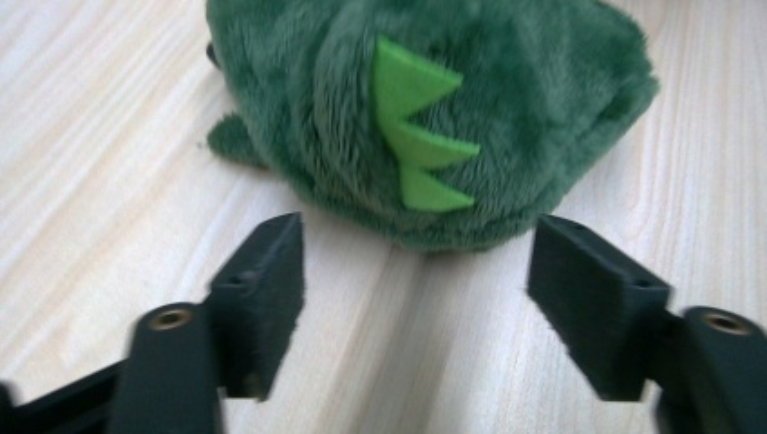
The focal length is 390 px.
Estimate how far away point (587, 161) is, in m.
0.132
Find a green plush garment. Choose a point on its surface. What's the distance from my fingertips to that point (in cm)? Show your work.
Where the fingertips would meet: at (417, 243), depth ≈ 11.4 cm
Green plush garment: at (512, 94), depth ≈ 9.7 cm
Ahead = object depth − fingertip depth = 9.7 − 11.4 = -1.7 cm
Right of the fingertips ≈ 2.2 cm
Down from the fingertips ≈ -3.8 cm
Straight-line distance = √(ahead² + right² + down²) = √((-1.7)² + 2.2² + (-3.8)²) = 4.7 cm
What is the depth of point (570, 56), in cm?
12.2
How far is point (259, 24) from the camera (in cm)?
12.3
